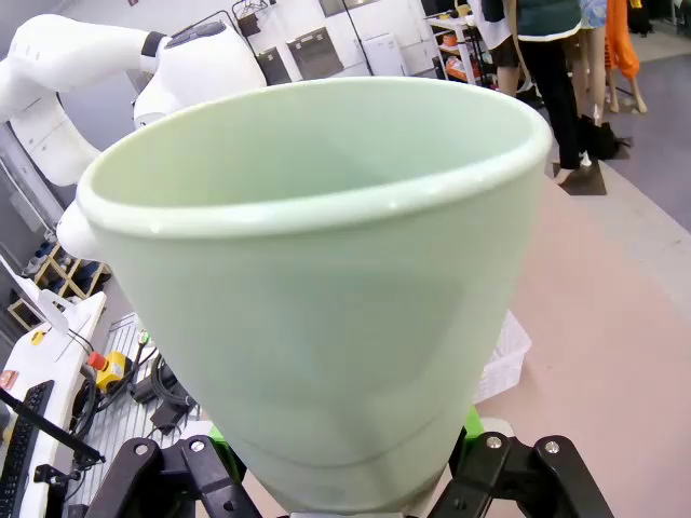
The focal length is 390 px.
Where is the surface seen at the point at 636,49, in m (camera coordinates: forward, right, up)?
(2.715, 2.935, 2.267)

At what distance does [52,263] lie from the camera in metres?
2.387

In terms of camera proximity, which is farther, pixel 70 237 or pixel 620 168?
pixel 620 168

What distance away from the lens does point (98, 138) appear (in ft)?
10.371

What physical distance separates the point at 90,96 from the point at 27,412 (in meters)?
3.604

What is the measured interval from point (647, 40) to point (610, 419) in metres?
4.782

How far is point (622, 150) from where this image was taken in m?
1.797

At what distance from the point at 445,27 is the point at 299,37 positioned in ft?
4.850

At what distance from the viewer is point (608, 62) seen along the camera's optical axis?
191.5 cm

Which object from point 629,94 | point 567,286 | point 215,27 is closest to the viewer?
point 215,27

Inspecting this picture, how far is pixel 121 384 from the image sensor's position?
74.7 centimetres

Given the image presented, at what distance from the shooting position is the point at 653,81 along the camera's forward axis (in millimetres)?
2200

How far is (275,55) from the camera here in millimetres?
3321

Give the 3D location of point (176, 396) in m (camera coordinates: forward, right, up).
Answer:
(0.674, -0.322, -0.235)

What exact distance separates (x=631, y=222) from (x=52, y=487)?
87.35 inches

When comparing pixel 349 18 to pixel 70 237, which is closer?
pixel 70 237

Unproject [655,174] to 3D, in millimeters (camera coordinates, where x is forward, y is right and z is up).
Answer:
(1573, 1633, 520)

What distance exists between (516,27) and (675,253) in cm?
117.9

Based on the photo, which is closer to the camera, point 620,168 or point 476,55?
point 620,168

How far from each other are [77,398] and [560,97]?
85.45 inches

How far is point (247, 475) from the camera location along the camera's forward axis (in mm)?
387

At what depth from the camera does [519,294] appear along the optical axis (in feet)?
1.416

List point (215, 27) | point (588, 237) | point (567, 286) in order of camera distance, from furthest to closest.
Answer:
point (588, 237), point (567, 286), point (215, 27)
